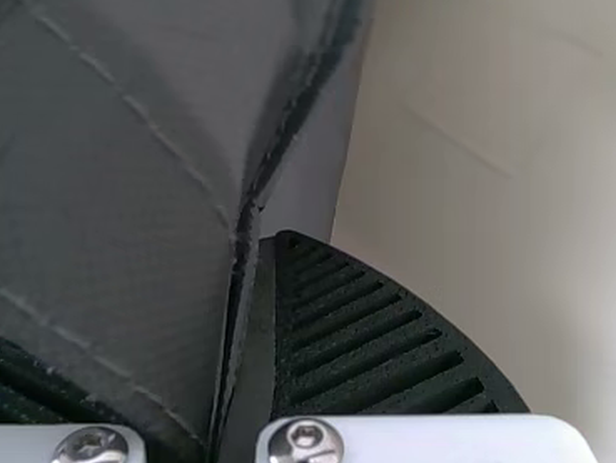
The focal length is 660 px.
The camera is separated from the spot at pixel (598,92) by 23cm.
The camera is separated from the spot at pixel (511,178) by 24cm.
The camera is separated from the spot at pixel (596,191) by 22cm.
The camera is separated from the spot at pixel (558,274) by 22cm.
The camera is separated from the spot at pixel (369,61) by 30cm.
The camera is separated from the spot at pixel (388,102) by 29cm.
